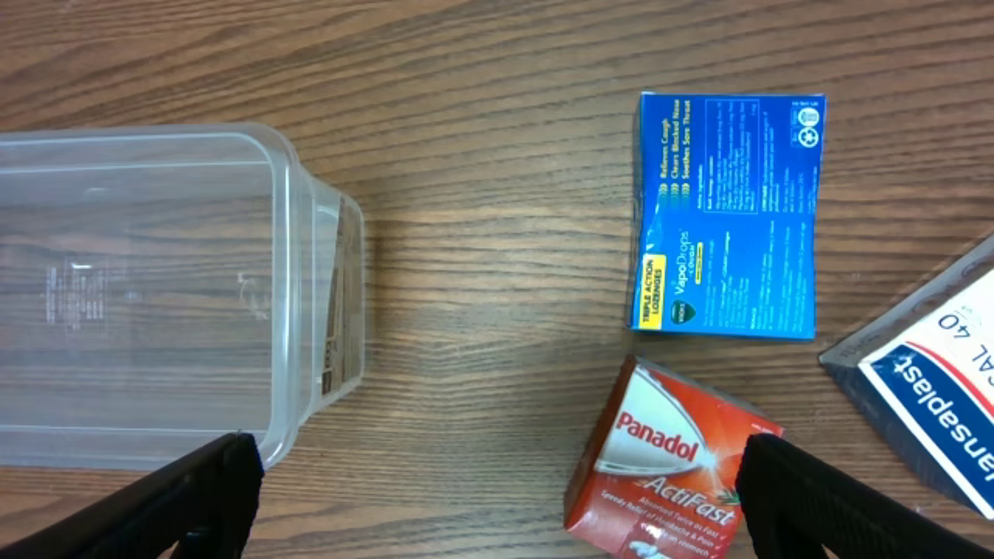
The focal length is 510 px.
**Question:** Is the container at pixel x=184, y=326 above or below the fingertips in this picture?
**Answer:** Above.

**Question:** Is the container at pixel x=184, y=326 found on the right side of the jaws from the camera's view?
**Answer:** No.

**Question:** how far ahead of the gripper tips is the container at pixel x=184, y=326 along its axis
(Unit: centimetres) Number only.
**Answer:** 18.9

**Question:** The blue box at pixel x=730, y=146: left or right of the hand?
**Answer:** right

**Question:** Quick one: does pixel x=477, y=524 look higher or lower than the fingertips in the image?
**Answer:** Lower.

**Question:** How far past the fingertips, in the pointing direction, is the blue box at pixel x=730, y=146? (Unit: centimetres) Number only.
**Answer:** 16.3

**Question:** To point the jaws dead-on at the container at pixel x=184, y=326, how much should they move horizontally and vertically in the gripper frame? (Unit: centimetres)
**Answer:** left by 18.7, down by 8.1

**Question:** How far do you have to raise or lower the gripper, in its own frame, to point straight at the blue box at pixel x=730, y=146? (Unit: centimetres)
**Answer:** up by 3.0

